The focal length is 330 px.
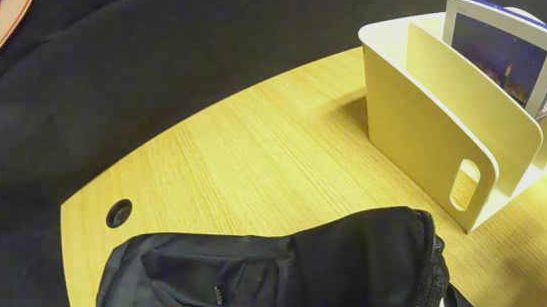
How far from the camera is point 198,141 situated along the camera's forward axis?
0.544 m

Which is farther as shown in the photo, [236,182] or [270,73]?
[270,73]

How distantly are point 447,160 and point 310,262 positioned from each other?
0.605 feet

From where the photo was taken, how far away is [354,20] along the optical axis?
22.40 inches

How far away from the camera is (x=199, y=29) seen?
1.543 feet

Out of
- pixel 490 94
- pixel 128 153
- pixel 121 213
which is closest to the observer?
pixel 490 94

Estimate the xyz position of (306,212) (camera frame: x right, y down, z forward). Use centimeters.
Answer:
(4.1, 8.2, 38.5)

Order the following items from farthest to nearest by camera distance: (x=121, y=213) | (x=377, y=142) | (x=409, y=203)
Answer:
(x=121, y=213) > (x=377, y=142) > (x=409, y=203)

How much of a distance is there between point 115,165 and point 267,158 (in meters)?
0.321

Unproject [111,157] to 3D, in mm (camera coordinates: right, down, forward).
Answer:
(-315, -12, 565)

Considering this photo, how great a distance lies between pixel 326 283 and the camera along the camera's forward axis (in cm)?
27.1

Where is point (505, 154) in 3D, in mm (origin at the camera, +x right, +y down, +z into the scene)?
(267, -13, 306)

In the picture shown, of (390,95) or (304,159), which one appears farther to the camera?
(304,159)

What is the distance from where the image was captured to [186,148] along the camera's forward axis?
0.541m

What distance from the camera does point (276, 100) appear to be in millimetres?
564

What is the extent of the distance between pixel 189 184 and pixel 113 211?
15.7 cm

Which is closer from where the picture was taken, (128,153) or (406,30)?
(406,30)

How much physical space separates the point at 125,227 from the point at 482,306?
0.509 meters

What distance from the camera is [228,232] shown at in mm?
396

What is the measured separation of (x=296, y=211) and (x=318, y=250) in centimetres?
9.2

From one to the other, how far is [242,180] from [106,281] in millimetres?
238

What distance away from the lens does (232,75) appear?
0.571m

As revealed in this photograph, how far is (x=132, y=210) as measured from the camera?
0.480m
